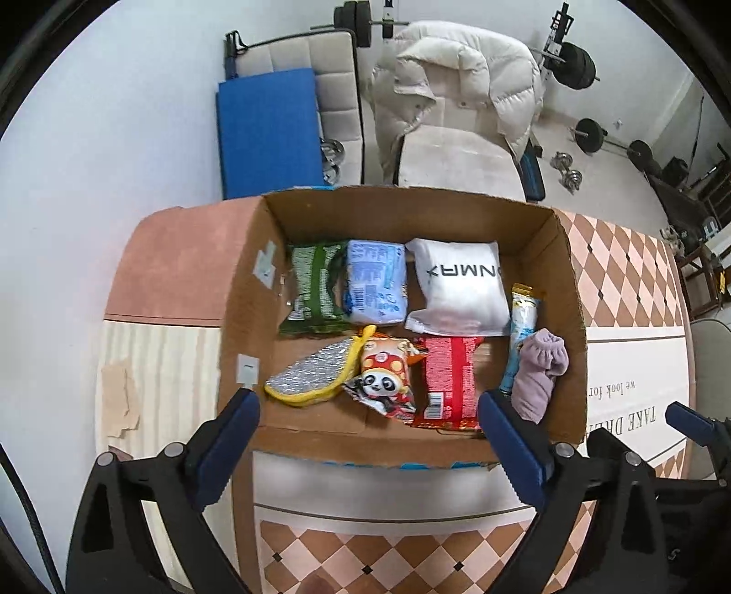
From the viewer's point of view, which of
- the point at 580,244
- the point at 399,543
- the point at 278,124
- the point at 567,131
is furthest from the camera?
the point at 567,131

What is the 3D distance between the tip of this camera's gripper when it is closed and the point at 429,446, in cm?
17.0

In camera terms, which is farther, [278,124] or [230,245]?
[278,124]

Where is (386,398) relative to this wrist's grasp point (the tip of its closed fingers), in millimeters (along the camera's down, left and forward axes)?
(52, -19, 135)

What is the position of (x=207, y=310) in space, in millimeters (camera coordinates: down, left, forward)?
(1, 227, 353)

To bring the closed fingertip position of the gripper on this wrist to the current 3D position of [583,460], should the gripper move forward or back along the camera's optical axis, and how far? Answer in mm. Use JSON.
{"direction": "back", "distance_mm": 72}

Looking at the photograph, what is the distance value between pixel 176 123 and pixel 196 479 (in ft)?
2.469

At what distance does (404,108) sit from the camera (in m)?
0.776

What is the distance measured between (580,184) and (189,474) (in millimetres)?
2075

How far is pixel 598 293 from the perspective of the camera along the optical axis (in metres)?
0.336

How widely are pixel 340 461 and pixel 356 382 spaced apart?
0.290 feet

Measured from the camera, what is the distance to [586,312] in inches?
12.94

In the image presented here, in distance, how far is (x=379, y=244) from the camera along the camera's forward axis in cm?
32.1

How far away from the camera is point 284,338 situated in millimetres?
330

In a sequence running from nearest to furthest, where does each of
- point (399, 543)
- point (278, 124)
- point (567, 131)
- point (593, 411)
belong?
point (399, 543), point (593, 411), point (278, 124), point (567, 131)

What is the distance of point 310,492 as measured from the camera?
27.9 cm

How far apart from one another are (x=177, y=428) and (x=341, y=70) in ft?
3.097

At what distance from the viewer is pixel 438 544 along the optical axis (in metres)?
0.249

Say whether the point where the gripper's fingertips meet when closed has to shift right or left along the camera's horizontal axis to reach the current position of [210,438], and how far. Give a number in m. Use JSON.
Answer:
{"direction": "left", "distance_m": 0.053}

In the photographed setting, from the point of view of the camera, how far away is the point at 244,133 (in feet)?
2.062

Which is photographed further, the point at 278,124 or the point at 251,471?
the point at 278,124

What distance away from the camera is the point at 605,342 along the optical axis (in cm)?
31.3

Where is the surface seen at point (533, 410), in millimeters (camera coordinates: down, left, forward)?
(101, -167, 232)

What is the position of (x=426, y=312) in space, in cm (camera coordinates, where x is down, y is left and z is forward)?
(0.4, -6.2, 29.0)

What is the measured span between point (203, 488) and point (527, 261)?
38.6 centimetres

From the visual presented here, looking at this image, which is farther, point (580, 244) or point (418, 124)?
point (418, 124)

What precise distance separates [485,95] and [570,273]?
837 millimetres
